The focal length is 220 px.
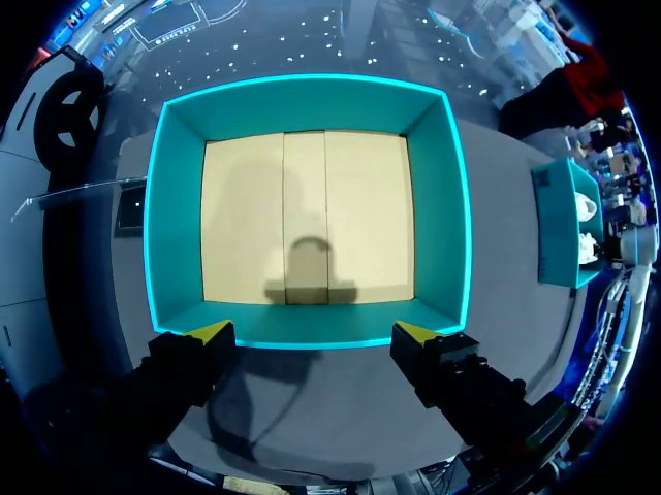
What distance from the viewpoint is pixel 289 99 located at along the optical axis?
234 mm

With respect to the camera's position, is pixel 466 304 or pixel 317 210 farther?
pixel 317 210

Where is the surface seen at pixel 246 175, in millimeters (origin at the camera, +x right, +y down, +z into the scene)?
(-124, -115, 325)

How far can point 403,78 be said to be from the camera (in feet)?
1.10

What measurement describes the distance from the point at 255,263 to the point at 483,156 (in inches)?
19.70

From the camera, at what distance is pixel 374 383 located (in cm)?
34.3

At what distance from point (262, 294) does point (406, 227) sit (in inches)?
9.96

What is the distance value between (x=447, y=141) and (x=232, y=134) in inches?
12.75

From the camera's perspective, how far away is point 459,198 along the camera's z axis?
21.1 centimetres

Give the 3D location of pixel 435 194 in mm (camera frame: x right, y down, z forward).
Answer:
(153, -72, 265)

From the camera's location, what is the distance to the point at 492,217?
0.35 metres

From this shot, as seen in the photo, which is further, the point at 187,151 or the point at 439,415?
the point at 439,415

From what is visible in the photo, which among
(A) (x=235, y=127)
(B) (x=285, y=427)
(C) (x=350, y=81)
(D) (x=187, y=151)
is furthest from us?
(B) (x=285, y=427)

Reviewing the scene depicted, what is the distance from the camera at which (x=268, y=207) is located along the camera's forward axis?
32.7cm

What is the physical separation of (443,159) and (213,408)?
61.7 cm

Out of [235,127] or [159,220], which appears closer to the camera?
[159,220]

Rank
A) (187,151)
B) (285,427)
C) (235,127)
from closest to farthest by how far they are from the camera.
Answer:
(187,151) < (235,127) < (285,427)

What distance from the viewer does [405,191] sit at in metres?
0.34

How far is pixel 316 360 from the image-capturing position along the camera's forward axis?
1.110 ft

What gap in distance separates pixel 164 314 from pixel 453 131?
16.60 inches

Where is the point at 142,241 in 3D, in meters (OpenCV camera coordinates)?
(-0.359, -0.010, 0.324)

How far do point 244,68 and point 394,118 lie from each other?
0.33 m

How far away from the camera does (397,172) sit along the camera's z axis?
33.3cm
